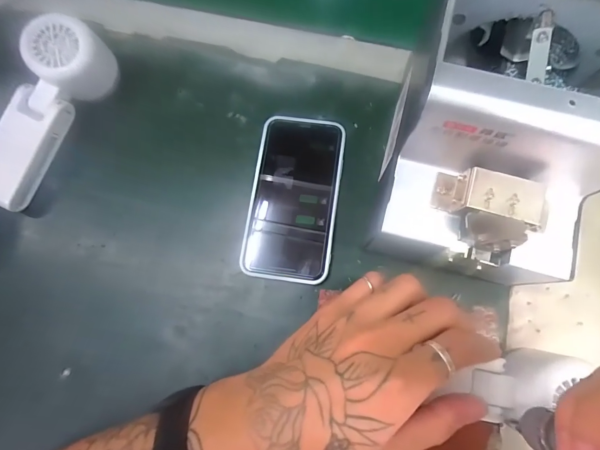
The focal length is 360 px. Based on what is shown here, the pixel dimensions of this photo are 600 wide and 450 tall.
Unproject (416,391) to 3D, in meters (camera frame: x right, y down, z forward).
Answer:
(0.061, 0.087, 0.183)

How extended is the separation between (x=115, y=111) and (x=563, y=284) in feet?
1.369

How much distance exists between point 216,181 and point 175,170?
38 millimetres

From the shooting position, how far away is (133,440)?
215 mm

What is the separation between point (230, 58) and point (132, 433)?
1.027 feet

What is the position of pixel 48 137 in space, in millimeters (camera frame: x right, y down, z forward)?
(-206, -72, 305)

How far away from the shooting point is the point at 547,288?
29.1 centimetres

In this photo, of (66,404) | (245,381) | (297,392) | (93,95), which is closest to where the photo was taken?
(297,392)

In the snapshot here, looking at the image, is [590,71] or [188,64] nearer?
[590,71]

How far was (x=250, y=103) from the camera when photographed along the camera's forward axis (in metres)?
0.341

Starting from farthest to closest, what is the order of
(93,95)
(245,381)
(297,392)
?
(93,95) > (245,381) > (297,392)

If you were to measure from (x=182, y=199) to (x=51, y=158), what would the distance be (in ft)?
0.378

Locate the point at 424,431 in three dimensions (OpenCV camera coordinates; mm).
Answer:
(70, 116, 198)

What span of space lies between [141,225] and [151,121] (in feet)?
0.316

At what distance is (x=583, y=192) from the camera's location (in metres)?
0.221

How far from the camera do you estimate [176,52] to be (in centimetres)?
34.7

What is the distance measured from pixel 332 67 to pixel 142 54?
0.180 metres

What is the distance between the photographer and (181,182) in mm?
320

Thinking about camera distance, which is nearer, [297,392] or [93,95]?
[297,392]

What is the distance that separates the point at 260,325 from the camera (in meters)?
0.300

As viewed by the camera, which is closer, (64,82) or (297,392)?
(297,392)

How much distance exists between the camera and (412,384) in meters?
0.183

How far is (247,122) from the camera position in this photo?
336mm
